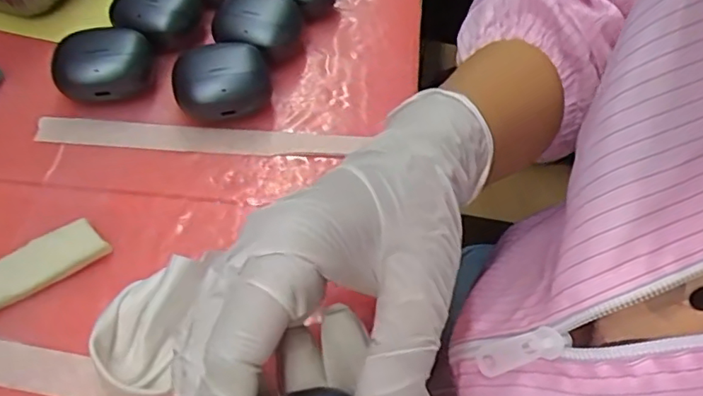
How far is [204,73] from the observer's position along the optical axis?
0.318m

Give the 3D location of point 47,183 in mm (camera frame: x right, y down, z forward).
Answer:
(-166, -8, 305)

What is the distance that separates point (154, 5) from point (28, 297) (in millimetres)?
195

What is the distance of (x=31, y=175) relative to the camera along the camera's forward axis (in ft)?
1.007

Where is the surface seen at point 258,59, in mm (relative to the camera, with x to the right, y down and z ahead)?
(-56, -84, 336)

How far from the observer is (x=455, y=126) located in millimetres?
231

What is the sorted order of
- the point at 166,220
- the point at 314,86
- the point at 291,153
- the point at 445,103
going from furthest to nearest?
the point at 314,86, the point at 291,153, the point at 166,220, the point at 445,103

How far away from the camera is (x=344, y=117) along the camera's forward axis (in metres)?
0.344

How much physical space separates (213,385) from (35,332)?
0.143 m

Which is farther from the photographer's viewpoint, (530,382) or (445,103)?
(445,103)

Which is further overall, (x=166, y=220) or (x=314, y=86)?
(x=314, y=86)

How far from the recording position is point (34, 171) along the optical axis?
1.012 ft

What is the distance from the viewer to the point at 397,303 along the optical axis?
0.171 metres

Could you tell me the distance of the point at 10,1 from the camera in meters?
0.368

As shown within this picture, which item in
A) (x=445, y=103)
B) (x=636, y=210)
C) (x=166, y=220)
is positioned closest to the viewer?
(x=636, y=210)

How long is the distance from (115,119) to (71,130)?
0.025 m

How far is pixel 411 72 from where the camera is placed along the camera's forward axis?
1.228 ft

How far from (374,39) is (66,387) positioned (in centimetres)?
27.5

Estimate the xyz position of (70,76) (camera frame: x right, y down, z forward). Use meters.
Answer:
(-0.164, -0.071, 0.324)

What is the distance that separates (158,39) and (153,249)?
5.79 inches

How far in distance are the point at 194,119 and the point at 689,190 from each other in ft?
0.838

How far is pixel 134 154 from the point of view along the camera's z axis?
0.319 meters

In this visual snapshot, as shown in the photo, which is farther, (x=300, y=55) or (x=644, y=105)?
(x=300, y=55)
